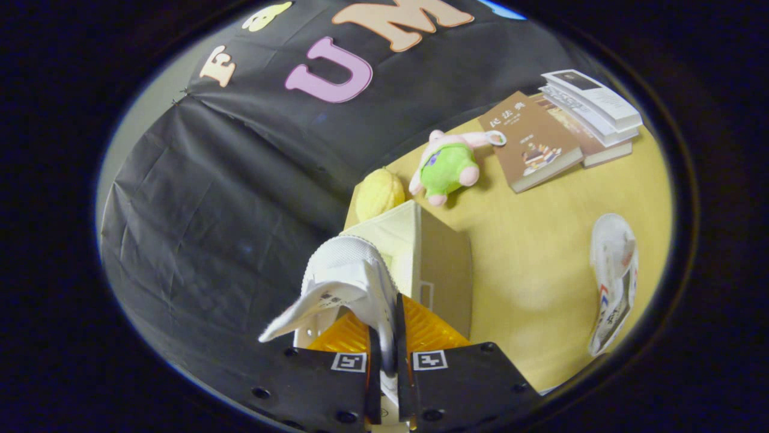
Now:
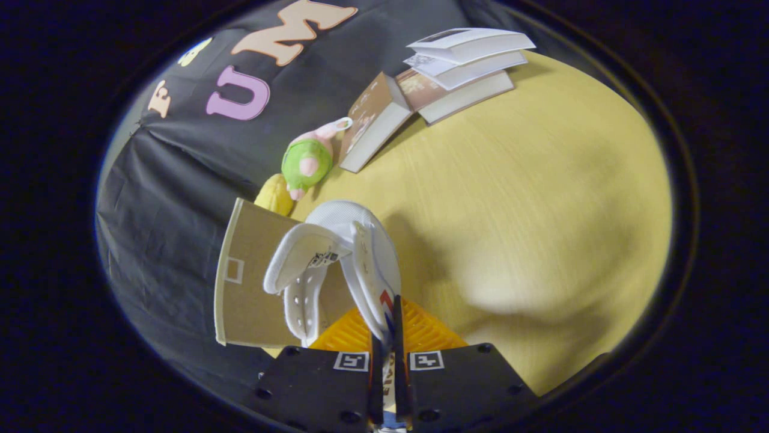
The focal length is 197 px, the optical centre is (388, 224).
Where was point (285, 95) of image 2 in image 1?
[386, 84]
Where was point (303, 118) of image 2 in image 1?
[400, 113]
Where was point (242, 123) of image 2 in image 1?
[328, 106]
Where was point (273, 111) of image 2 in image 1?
[368, 99]
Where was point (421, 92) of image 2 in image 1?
[580, 136]
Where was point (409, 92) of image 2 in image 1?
[566, 131]
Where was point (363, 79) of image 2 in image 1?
[474, 87]
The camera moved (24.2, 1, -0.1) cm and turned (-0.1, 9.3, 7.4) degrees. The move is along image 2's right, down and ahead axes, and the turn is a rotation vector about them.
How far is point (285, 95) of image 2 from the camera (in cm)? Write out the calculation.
Same point in image 1: (386, 84)
Lens distortion: too large to triangulate
Estimated depth ≈ 51.9 cm
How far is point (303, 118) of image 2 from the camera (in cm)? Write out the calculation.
Same point in image 1: (400, 113)
Lens distortion: too large to triangulate
Estimated depth ≈ 64.1 cm
